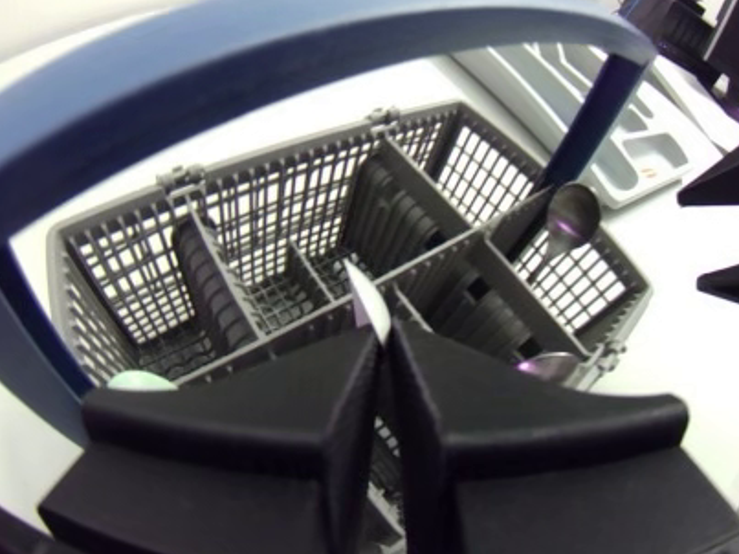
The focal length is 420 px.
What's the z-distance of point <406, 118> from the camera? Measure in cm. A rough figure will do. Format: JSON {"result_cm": 20}
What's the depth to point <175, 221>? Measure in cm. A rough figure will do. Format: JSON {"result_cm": 16}
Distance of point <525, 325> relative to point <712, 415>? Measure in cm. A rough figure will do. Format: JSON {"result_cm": 29}
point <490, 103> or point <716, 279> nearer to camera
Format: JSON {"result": "point <716, 279>"}
